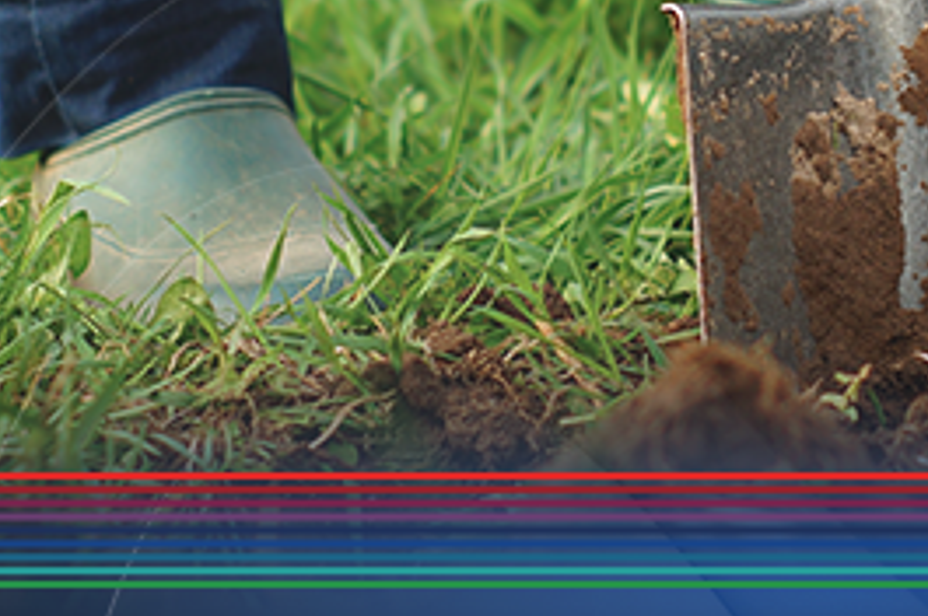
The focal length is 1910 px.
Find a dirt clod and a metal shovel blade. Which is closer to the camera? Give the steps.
Dirt clod: at (719, 421), depth ≈ 62.8 cm
Metal shovel blade: at (849, 75), depth ≈ 74.4 cm
Compare the depths: 62.8 < 74.4
Closer: dirt clod
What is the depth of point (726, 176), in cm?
71.8
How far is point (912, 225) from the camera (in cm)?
73.9
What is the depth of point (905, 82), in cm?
74.3
